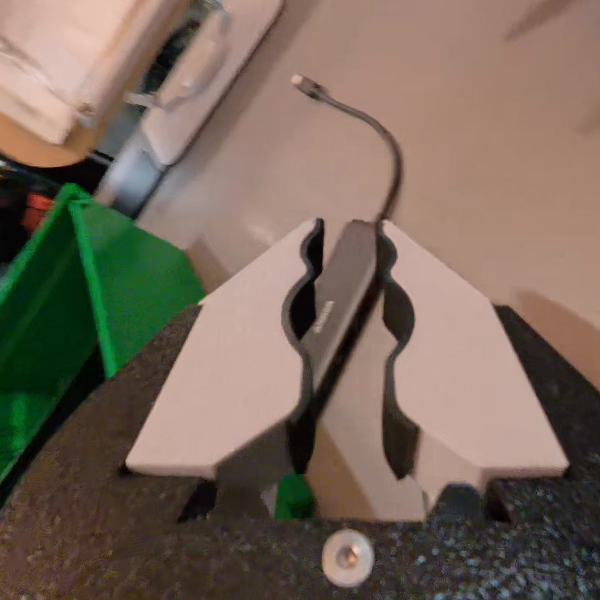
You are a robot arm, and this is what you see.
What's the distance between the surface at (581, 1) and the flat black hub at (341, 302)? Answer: ~8.1 inches
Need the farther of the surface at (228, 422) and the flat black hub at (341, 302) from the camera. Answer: The flat black hub at (341, 302) lies farther out.
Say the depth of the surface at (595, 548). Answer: Its depth is about 2.1 inches.
